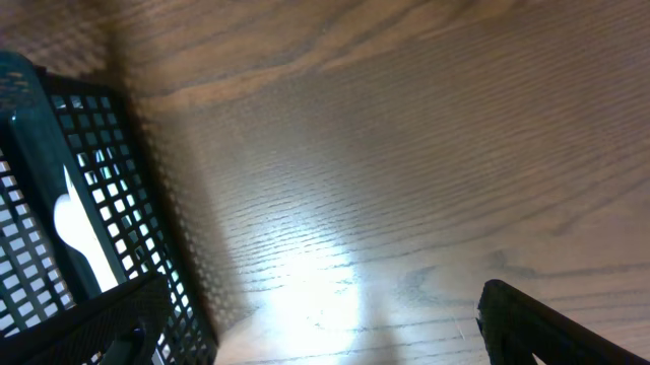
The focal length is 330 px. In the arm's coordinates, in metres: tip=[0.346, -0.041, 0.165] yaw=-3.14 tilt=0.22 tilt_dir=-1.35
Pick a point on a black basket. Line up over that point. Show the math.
Black basket: at (64, 123)
Spot straight below the gripper: (333, 177)
Offset right in the image ≈ -0.159 m
Offset up in the image ≈ 0.045 m
Image right, in the arm's axes = (cos(yaw), sin(yaw)) = (cos(-3.14), sin(-3.14)) = (-1.000, -0.002)
Image up, in the arm's axes = (-sin(yaw), cos(yaw)) = (0.002, -1.000)
Move = offset right * image right + offset up * image up = -0.159 * (-1.000, -0.002) + 0.045 * (0.002, -1.000) = (0.159, -0.045) m
Target = tip + move = (0.346, -0.041) + (0.159, -0.045) = (0.505, -0.086) m
Length of the move = sqrt(0.159^2 + (-0.045)^2) = 0.165 m
Lined up before moving (within 0.02 m)? 0.165 >= 0.02, so no
